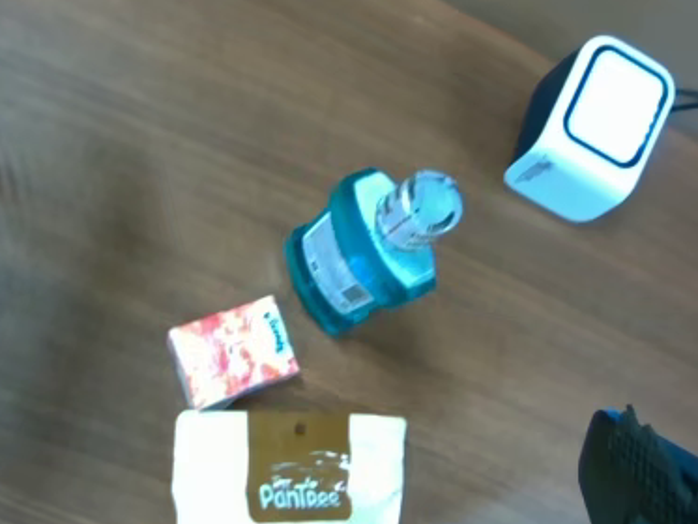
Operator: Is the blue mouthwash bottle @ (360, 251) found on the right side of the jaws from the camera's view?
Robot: Yes
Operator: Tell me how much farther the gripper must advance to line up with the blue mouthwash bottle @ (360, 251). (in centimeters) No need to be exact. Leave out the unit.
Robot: 21
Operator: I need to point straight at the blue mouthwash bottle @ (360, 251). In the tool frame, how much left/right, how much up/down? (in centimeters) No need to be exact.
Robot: right 4; down 8
